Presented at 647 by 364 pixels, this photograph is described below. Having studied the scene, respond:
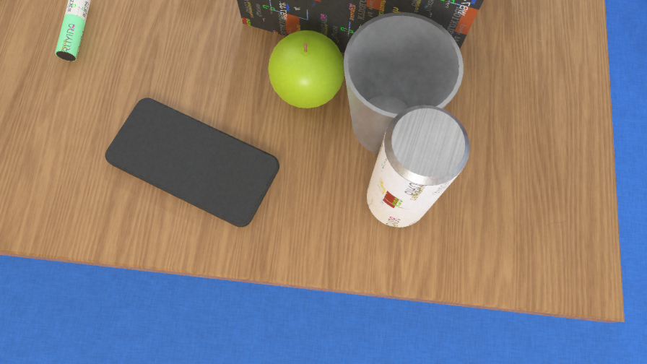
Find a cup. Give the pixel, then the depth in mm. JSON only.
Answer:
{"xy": [398, 71], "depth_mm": 427}

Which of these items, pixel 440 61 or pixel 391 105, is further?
pixel 391 105

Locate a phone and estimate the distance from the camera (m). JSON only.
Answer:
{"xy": [193, 162], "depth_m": 0.438}

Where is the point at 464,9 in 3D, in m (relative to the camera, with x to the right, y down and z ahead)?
(0.103, -0.126, 0.370)

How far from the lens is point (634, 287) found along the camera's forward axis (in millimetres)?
1242

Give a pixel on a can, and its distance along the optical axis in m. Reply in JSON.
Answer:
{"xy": [416, 164], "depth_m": 0.306}

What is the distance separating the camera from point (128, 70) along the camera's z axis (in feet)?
1.55

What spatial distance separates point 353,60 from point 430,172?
121mm

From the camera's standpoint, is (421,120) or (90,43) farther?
(90,43)

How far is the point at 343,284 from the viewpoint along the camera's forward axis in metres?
0.42

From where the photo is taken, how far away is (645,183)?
4.326ft

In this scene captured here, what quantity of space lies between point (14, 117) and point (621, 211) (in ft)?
4.41

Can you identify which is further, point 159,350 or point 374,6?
point 159,350

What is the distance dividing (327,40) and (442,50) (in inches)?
3.90

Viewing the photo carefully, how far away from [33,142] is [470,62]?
0.41 m

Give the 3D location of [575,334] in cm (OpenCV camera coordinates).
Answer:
(60.3, 36.3, 121.0)

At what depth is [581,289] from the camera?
41.6 cm

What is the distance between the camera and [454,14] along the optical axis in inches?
14.90

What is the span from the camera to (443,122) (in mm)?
314

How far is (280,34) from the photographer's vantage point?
0.48 meters
